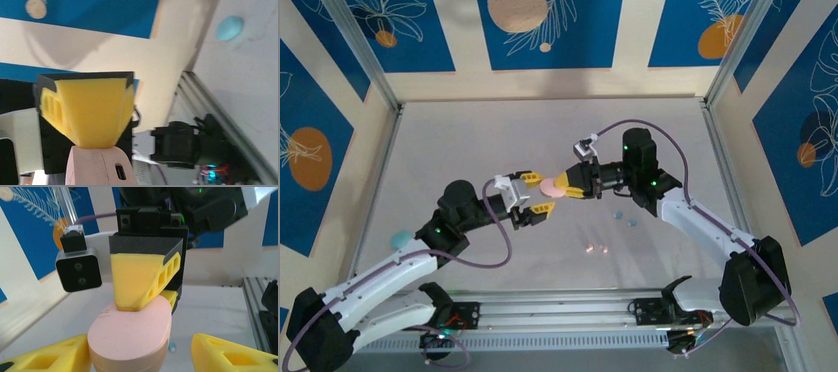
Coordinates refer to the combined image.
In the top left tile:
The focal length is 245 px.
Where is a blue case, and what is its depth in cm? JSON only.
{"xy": [230, 26], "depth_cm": 48.2}
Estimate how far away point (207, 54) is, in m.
0.602
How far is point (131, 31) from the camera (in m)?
0.657
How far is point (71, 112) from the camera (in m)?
0.103
